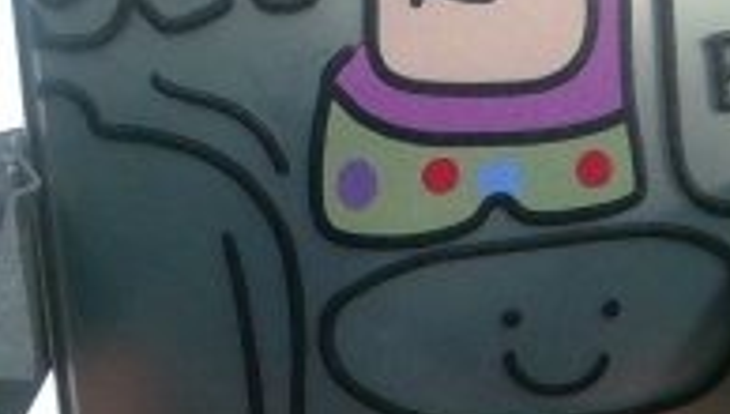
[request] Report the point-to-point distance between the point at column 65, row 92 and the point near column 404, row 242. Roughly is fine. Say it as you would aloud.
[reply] thirty-four millimetres
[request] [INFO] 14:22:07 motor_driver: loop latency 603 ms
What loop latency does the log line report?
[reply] 603 ms
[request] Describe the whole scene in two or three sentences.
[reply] A dark, slightly shiny surface fills most of the view, decorated with thick black cartoon outlines. Near the top is part of a character with a purple hood and a green collar carrying coloured dots, and below it is a rounded shape with a simple smiling face. A bright strip and a grey object show along the left edge.
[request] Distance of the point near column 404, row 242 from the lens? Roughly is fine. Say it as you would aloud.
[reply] seventy-nine millimetres
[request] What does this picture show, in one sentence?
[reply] It shows a close-up of a dark surface printed with cartoon drawings in thick black lines, some of them coloured in.
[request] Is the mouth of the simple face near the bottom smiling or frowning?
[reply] It is smiling.
